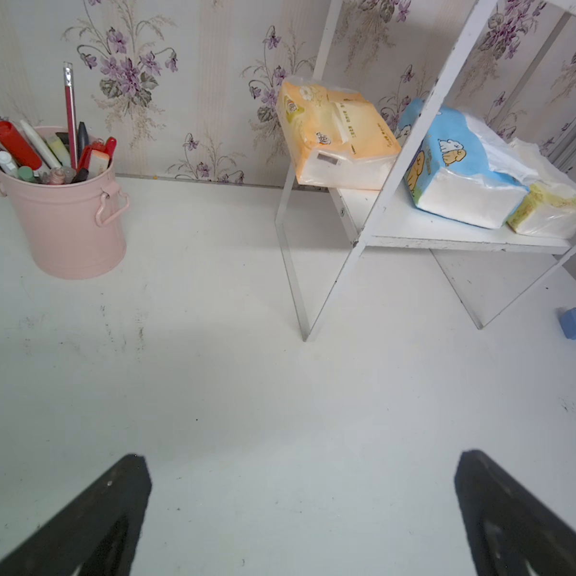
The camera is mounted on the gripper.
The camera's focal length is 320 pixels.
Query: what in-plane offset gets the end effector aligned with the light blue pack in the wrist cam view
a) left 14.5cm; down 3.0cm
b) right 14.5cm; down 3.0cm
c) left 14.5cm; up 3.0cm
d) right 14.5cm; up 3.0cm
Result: d)
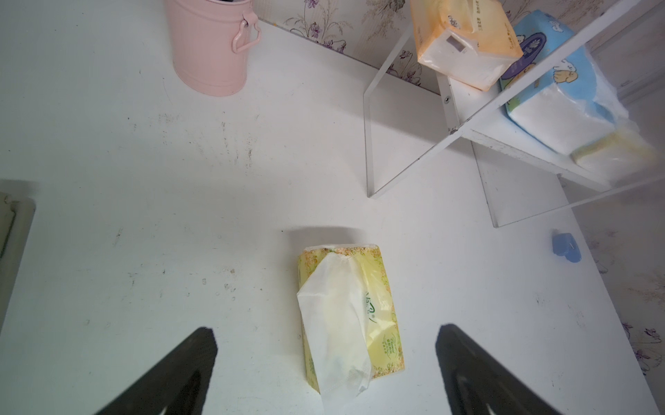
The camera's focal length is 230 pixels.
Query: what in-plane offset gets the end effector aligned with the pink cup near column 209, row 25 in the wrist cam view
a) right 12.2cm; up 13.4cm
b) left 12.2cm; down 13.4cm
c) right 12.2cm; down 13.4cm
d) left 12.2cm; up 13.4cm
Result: d)
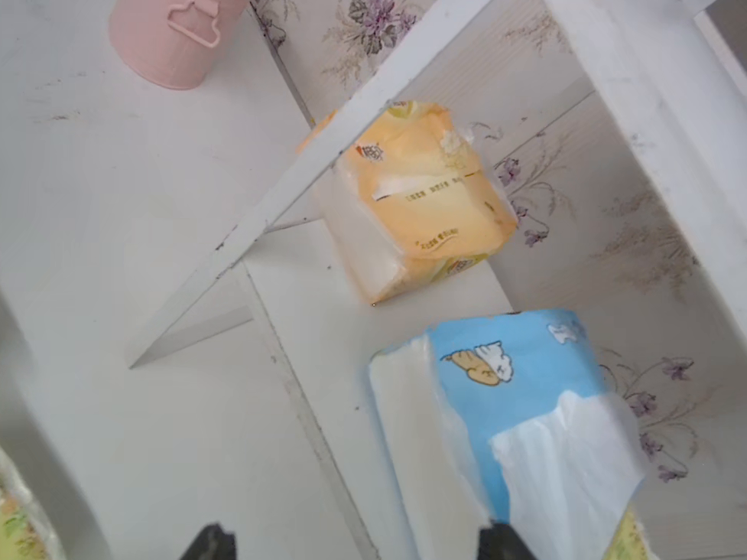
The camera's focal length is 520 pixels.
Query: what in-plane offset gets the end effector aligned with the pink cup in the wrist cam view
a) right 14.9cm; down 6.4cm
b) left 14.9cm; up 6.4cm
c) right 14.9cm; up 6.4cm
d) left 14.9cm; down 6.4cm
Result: b)
